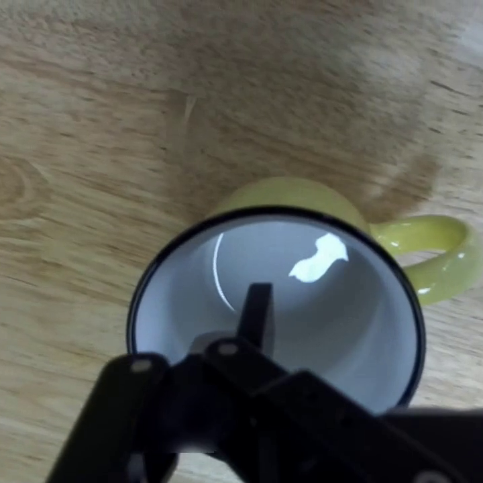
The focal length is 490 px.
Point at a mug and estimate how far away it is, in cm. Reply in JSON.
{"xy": [286, 237], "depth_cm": 23.4}
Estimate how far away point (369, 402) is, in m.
0.18
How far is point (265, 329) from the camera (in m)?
0.13
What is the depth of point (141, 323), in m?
0.16
